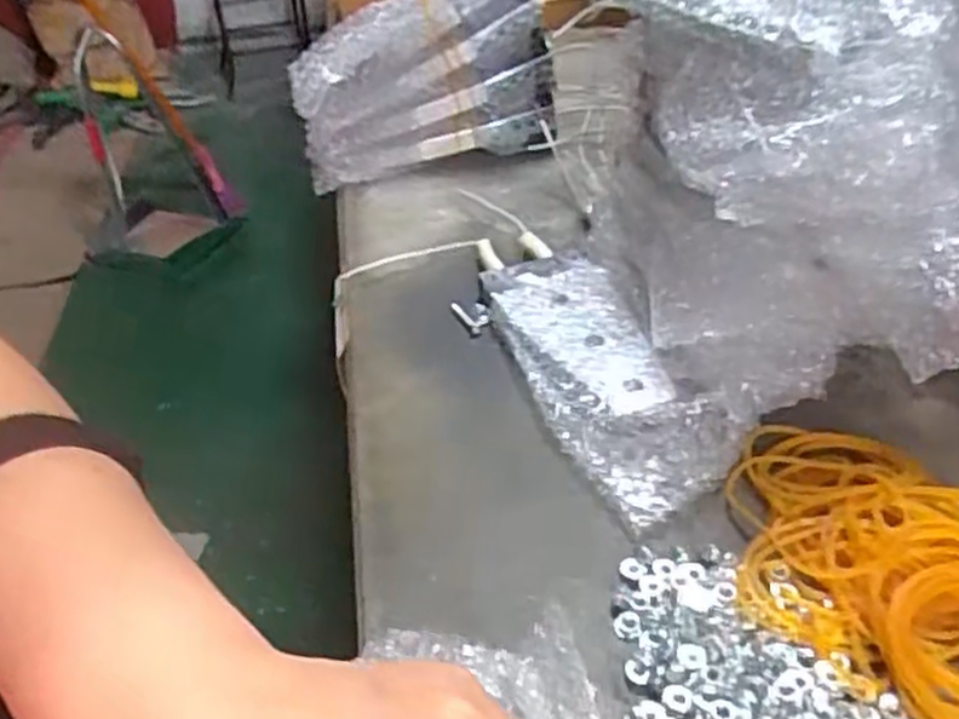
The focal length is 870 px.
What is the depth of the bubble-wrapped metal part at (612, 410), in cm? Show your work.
Edges: (482, 272), (687, 505)
True span ~ 13.8 cm
Apparent span = sqrt((687 - 482)**2 + (505 - 272)**2) = 310 px
Depth = focal length * true span / apparent span = 870 * 13.8 / 310 = 38.7 cm
